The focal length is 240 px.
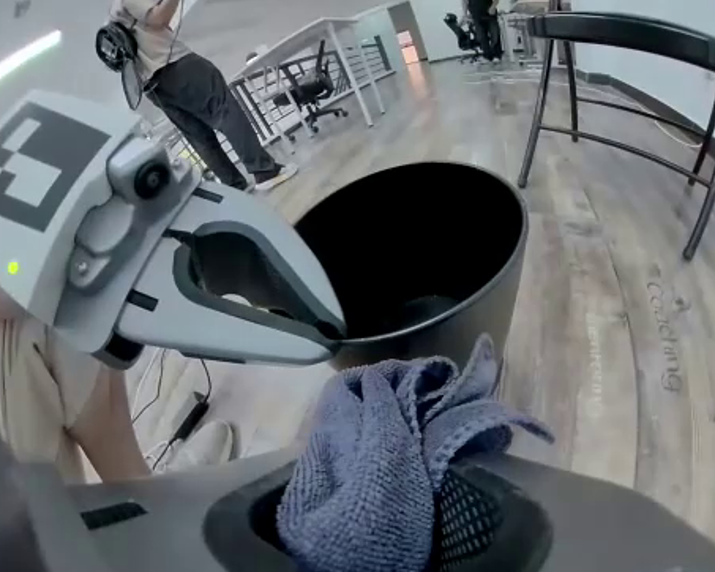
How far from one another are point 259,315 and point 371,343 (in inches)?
2.21

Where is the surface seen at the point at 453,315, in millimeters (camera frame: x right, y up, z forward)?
(52, -15, 122)

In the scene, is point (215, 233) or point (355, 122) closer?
point (215, 233)

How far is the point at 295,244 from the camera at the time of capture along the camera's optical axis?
13.2 centimetres

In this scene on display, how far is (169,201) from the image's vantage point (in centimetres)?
10.2

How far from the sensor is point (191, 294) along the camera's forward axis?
98mm

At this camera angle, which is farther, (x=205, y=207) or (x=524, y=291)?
(x=524, y=291)

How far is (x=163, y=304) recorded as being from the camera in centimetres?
8.9

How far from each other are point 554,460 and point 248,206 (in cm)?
40.4

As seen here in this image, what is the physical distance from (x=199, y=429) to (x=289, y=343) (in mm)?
569

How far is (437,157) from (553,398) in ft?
2.94

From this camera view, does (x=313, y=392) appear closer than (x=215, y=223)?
No

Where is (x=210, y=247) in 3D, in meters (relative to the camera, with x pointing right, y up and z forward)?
(-0.078, 0.022, 0.119)

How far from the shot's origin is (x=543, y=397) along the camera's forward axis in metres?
0.25

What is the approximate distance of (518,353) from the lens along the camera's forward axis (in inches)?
11.96

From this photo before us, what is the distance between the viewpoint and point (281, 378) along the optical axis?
45.3cm

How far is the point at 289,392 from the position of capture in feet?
1.39
